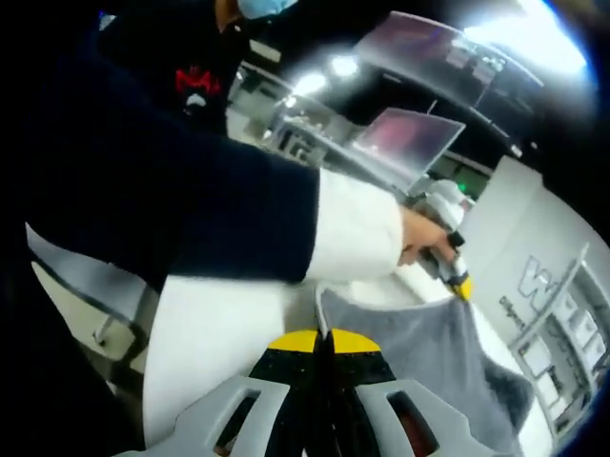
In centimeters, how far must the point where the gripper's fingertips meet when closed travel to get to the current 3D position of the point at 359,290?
10.7

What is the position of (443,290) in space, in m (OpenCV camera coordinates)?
(0.376, 0.160, 0.508)

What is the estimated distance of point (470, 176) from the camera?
2.828 m

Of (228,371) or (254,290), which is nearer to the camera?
(228,371)

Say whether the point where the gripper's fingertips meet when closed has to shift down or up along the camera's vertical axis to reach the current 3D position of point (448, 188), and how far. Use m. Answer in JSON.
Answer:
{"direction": "up", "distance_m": 0.129}

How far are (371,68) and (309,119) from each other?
13.027ft

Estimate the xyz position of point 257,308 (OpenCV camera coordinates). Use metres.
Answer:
(-0.039, 0.047, 0.123)

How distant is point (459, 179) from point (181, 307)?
417.0 centimetres

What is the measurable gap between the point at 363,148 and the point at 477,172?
358.0cm

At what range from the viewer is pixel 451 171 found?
320.3cm

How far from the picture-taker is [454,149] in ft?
10.246

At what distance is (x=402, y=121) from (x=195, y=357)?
26.81 inches

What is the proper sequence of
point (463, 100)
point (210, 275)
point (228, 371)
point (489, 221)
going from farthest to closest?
point (489, 221), point (463, 100), point (210, 275), point (228, 371)

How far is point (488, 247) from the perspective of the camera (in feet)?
6.051

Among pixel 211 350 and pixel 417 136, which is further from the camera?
pixel 417 136

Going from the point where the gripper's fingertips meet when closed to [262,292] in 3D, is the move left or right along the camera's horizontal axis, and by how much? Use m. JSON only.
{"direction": "left", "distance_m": 0.051}

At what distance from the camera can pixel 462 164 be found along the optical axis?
299.2 cm

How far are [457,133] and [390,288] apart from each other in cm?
39.0

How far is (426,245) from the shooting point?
0.235 meters

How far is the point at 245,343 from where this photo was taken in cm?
9.7

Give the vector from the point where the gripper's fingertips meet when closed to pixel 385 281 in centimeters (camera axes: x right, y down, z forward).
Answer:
(9.4, 1.3, 17.1)

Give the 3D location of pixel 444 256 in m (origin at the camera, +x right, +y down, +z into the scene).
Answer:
(0.181, 0.027, 0.248)

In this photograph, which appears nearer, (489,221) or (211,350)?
(211,350)

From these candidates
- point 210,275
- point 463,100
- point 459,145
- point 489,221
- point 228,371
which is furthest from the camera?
point 459,145

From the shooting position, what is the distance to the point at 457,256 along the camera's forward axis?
23.6 cm

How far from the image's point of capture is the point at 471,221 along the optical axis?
2121 mm

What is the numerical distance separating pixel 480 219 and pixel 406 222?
2.710 meters
